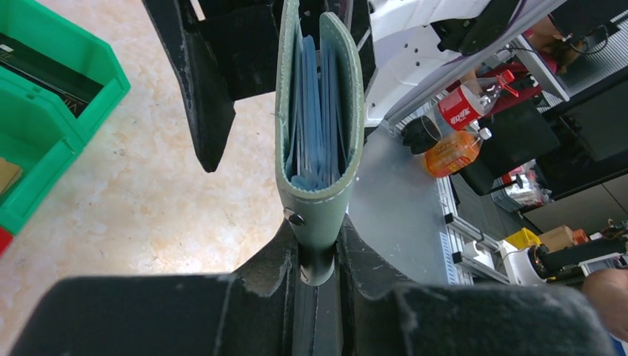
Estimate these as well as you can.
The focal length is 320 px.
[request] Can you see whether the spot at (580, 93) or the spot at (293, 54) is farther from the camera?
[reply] spot at (580, 93)
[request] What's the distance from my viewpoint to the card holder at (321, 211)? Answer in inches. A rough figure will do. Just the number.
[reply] 3
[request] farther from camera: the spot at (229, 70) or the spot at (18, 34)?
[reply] spot at (18, 34)
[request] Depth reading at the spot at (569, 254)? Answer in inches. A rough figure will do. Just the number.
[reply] 36
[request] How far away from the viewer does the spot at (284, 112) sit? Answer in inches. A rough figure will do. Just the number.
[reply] 3
